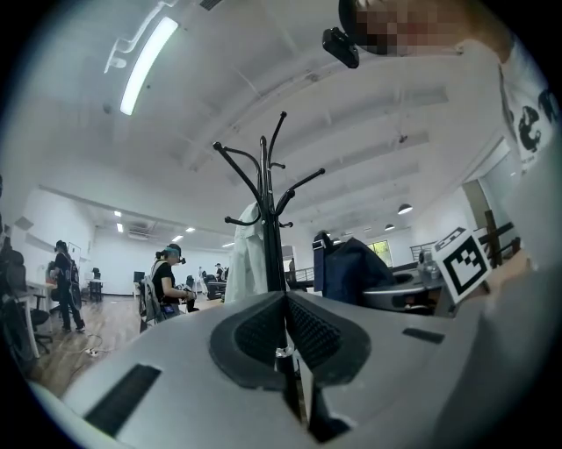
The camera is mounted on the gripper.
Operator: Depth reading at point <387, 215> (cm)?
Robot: 523 cm
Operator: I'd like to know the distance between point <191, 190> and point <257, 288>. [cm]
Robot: 300 cm
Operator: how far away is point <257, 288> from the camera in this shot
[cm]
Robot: 43 cm
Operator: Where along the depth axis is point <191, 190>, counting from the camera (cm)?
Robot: 255 cm
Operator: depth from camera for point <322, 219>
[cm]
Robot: 588 cm
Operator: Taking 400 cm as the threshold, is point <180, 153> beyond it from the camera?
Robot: No
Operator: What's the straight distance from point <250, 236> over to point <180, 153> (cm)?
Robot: 291 cm
